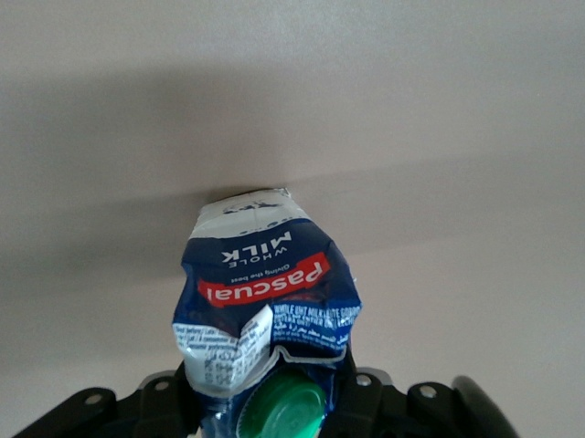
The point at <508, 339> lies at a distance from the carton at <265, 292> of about 392 millimetres.
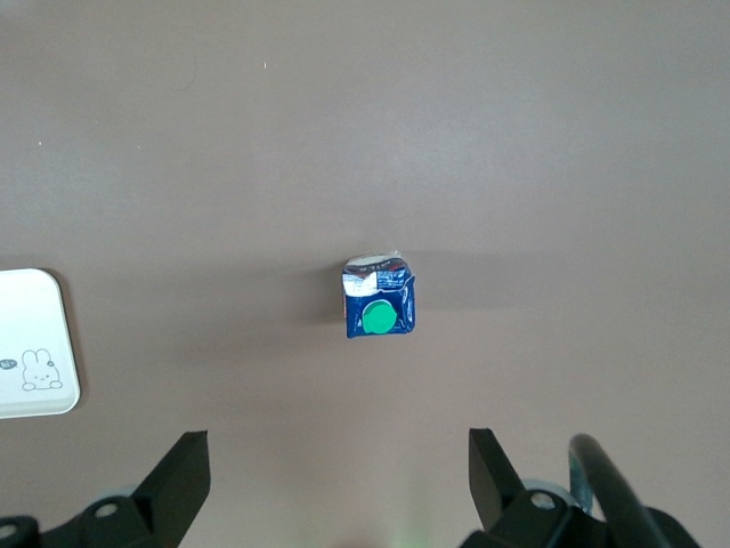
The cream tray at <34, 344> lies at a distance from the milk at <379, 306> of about 540 millimetres.
